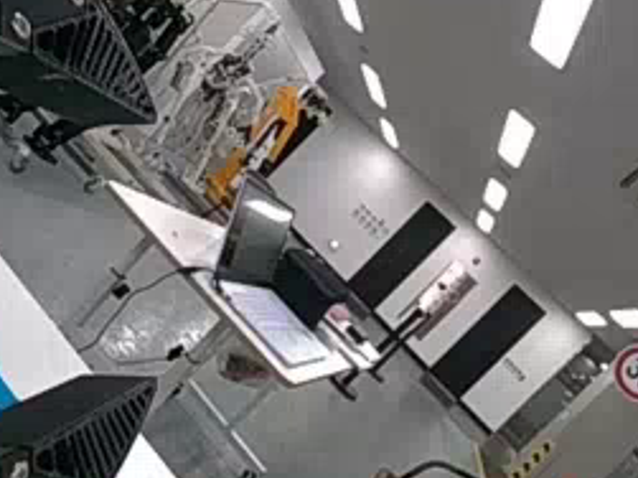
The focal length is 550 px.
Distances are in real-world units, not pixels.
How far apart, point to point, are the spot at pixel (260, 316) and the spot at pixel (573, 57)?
3.09 m or so.
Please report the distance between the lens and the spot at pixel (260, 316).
Depth: 1.21 m.
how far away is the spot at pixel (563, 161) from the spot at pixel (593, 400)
About 3.98 m apart.
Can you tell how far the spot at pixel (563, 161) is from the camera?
Its depth is about 4.64 m.
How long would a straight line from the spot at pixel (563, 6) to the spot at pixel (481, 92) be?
My estimate is 1.95 m.
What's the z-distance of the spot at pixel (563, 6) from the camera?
The spot at pixel (563, 6) sits about 2.95 m away.
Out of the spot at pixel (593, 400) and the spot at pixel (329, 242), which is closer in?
The spot at pixel (593, 400) is the nearer one.
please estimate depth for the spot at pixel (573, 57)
About 3.40 m from the camera.
